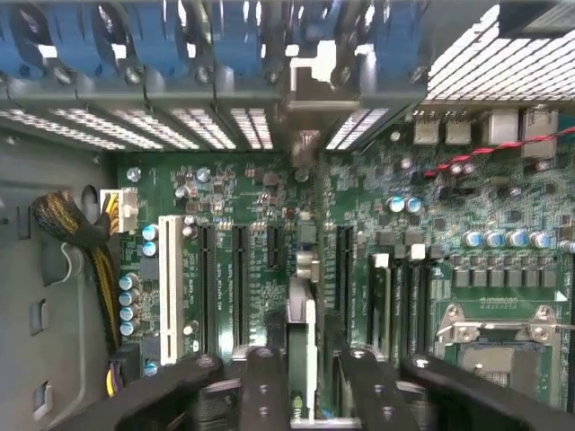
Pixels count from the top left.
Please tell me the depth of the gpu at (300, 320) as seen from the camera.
Roughly 13.4 cm.
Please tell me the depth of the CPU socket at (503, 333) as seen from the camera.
Roughly 20.9 cm.
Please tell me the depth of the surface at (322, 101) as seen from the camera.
Roughly 10.4 cm.
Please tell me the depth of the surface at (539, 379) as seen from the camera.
Roughly 21.1 cm.
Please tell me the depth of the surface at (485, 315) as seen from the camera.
Roughly 21.0 cm.
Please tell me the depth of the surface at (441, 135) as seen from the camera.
Roughly 19.6 cm.
